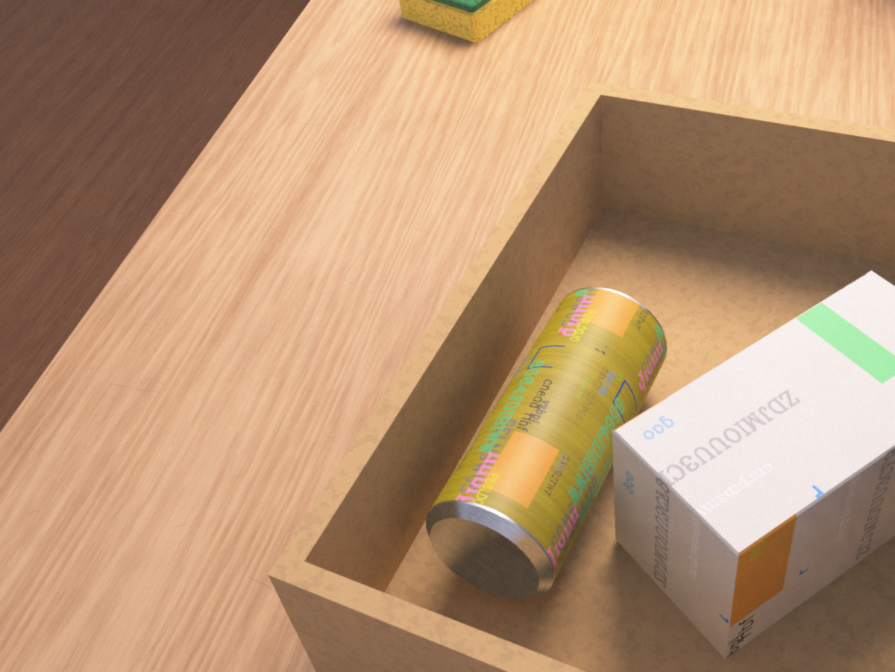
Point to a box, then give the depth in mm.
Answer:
[767,468], 354 mm

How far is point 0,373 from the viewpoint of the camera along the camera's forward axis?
1.470 metres

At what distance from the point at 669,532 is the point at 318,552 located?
0.408 feet

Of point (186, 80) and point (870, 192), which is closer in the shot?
point (870, 192)

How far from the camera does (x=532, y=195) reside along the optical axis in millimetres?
470

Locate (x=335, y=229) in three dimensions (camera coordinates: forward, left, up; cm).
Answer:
(58.9, 6.3, 6.0)

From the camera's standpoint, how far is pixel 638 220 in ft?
1.825

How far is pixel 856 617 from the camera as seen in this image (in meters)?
0.390

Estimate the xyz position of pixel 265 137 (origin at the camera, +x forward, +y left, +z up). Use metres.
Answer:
(0.661, 0.115, 0.126)

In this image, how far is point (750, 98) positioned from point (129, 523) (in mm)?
421

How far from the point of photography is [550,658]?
319 millimetres

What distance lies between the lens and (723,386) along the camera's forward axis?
38.1 cm

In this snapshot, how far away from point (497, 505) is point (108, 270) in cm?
134.1

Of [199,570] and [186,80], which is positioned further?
[186,80]

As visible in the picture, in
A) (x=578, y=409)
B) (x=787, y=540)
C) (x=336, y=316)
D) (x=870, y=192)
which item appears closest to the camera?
(x=787, y=540)

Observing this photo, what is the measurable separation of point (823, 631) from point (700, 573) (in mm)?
61

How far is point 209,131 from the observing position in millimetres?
1814

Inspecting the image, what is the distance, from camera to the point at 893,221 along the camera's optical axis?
19.34 inches
